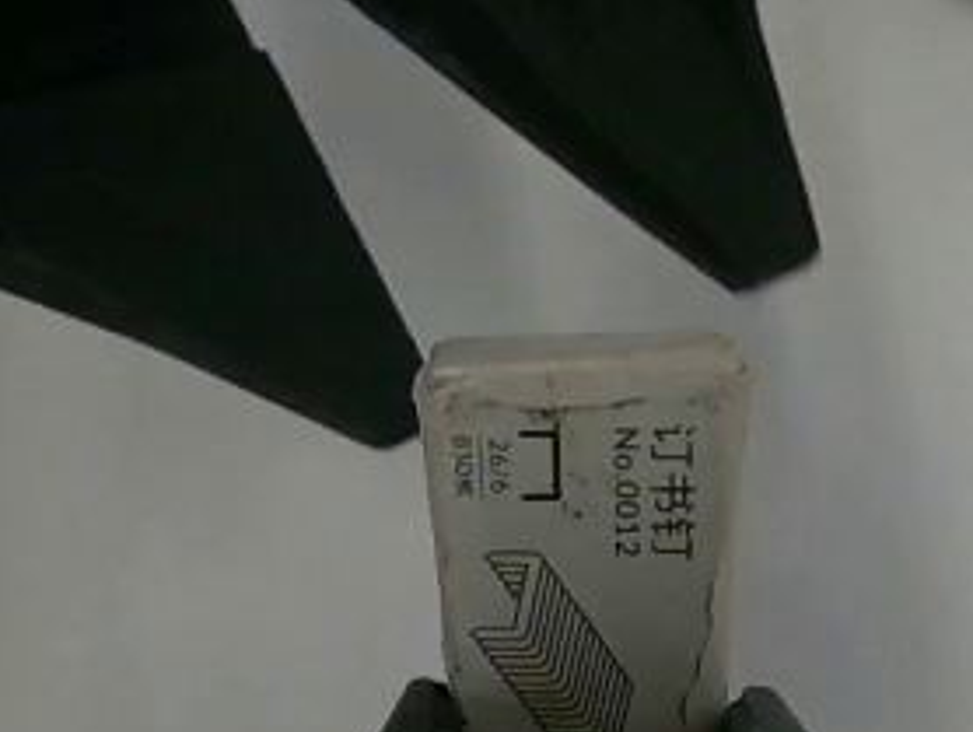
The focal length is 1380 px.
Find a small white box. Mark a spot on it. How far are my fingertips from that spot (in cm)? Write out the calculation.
Where the fingertips would meet: pixel (601, 727), depth: about 14.9 cm
Small white box: pixel (582, 457), depth: about 12.4 cm
Forward = object depth - fingertip depth = 12.4 - 14.9 = -2.5 cm
Right of the fingertips: about -0.1 cm
Down from the fingertips: about -2.8 cm
Straight-line distance = sqrt(forward^2 + right^2 + down^2) = sqrt((-2.5)^2 + (-0.1)^2 + (-2.8)^2) = 3.8 cm
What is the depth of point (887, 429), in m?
0.361
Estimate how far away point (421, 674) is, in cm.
36.9
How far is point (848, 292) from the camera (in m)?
0.372
